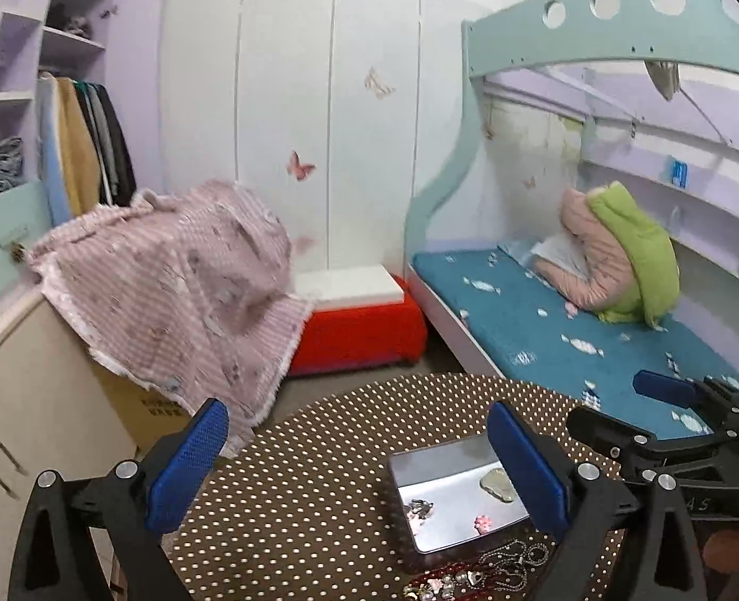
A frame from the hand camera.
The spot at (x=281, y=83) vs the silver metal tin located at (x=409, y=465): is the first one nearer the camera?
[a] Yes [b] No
[b] No
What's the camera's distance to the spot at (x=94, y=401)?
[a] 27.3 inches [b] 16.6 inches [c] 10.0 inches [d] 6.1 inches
[a] 27.3 inches
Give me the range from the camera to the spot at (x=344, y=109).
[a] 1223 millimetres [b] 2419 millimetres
[a] 1223 millimetres
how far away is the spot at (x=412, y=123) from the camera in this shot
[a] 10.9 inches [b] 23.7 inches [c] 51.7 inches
[c] 51.7 inches
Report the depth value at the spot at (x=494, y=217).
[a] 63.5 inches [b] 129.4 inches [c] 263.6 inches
[a] 63.5 inches
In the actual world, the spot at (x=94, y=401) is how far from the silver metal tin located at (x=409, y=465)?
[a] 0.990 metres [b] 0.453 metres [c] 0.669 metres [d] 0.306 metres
[a] 0.990 metres
